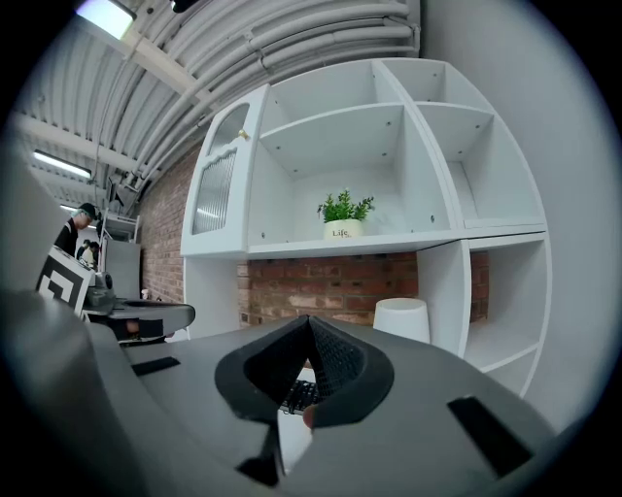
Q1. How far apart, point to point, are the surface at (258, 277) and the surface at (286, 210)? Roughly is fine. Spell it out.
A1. Thirty-five centimetres.

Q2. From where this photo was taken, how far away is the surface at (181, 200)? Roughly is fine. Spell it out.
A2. One hundred five centimetres.

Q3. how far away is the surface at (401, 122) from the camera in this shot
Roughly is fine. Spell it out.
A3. Twenty-seven centimetres.

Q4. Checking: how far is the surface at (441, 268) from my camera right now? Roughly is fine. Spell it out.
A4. Twenty-four centimetres.

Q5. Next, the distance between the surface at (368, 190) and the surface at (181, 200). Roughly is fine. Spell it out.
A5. One hundred fifty-one centimetres.

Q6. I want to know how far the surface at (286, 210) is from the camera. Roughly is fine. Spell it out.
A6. Forty-nine centimetres.

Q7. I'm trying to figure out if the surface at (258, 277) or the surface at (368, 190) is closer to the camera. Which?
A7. The surface at (368, 190).

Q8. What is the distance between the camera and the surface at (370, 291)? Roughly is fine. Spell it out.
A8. Forty-nine centimetres.

